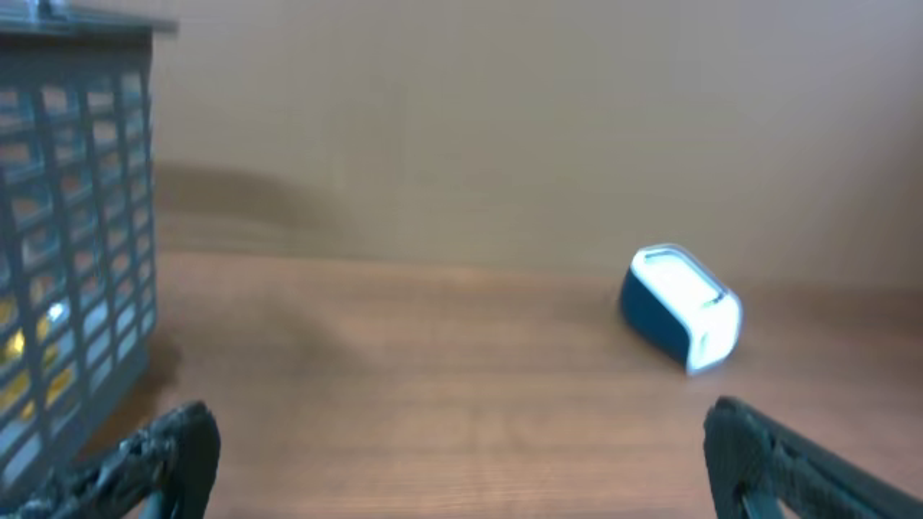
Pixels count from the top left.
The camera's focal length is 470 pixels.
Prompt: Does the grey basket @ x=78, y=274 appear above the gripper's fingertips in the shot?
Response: yes

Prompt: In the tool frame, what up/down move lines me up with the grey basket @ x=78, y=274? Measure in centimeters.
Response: down by 5.6

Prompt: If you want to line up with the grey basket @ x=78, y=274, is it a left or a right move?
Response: left

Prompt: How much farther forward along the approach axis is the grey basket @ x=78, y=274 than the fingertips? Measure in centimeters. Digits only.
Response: 17.1

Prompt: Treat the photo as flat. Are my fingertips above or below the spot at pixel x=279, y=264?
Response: below

